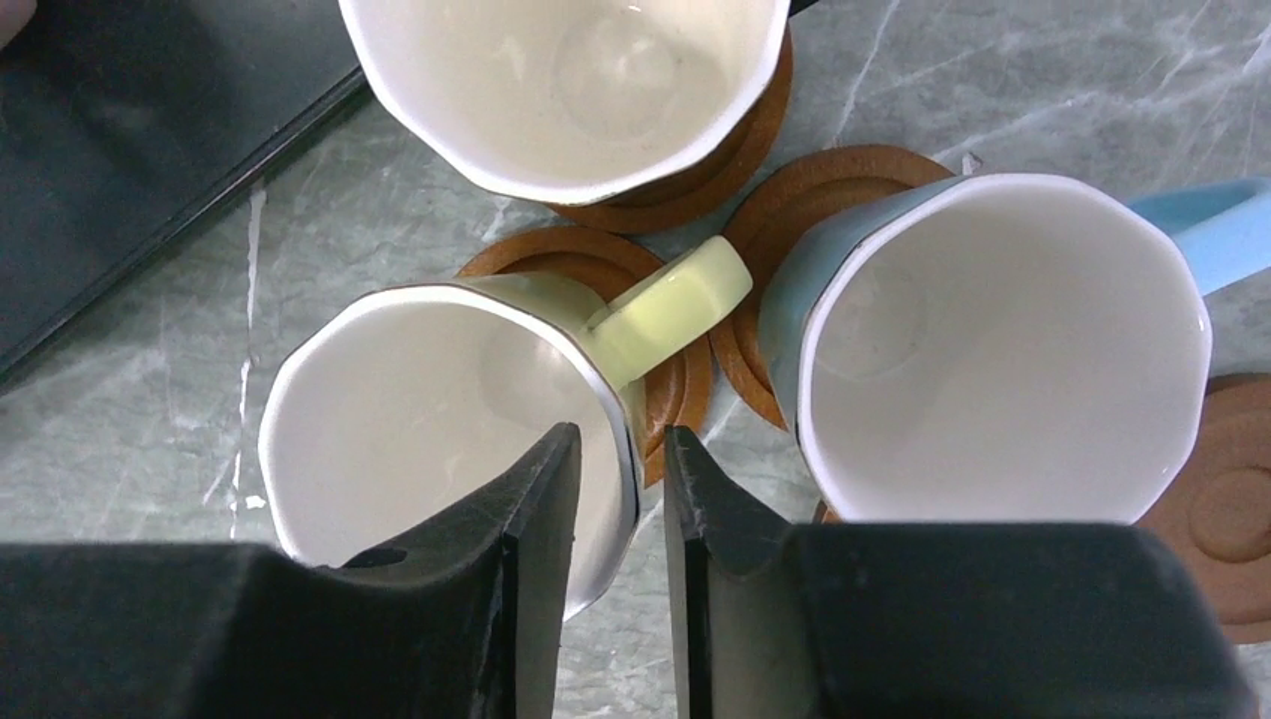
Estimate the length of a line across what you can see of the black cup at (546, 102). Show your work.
Physical size ≈ 6.9 cm
Edges: (381, 102), (753, 102)
Apparent size = 753 − 381 = 372 px
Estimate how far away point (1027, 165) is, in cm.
23.4
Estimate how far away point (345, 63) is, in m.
0.234
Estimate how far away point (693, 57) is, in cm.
21.9
